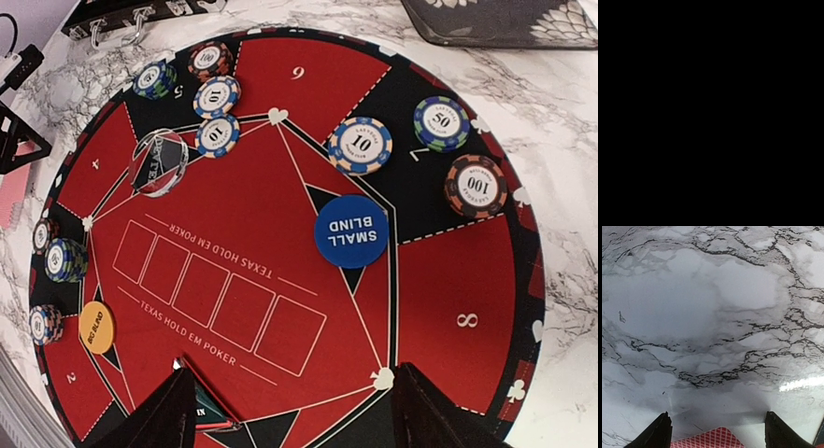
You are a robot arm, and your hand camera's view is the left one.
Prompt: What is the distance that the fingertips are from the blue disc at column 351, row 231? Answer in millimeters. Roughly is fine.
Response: 126

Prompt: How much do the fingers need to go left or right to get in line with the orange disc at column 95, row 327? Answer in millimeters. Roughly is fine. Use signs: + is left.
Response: 176

